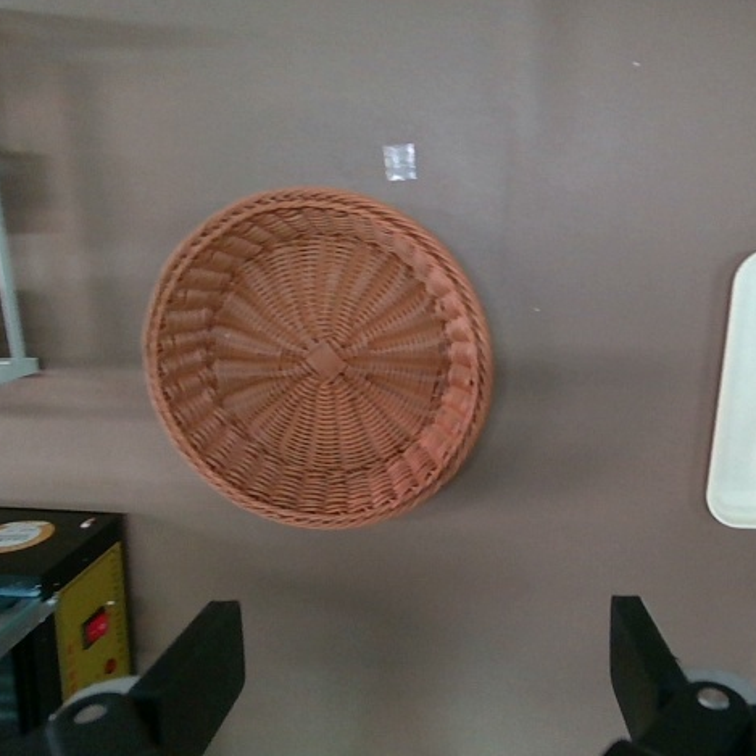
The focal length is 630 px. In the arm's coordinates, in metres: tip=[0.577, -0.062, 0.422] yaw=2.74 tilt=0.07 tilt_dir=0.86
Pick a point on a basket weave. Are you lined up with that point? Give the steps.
Basket weave: at (319, 360)
Going straight down, the gripper lands at: (461, 338)
Error right in the picture ≈ -0.129 m
Error up in the picture ≈ -0.023 m
Picture right, in the arm's axes = (cos(yaw), sin(yaw)) = (cos(2.74), sin(2.74)) = (-0.920, 0.391)
Picture up, in the arm's axes = (-sin(yaw), cos(yaw)) = (-0.391, -0.920)
Move = error right × picture right + error up × picture up = -0.129 × (-0.920, 0.391) + (-0.023) × (-0.391, -0.920) = (0.128, -0.029) m
Target = tip + move = (0.577, -0.062) + (0.128, -0.029) = (0.705, -0.091) m
Length of the move = √(0.128² + (-0.029)²) = 0.131 m
Lined up (within 0.02 m)? 0.131 ≥ 0.02, so no
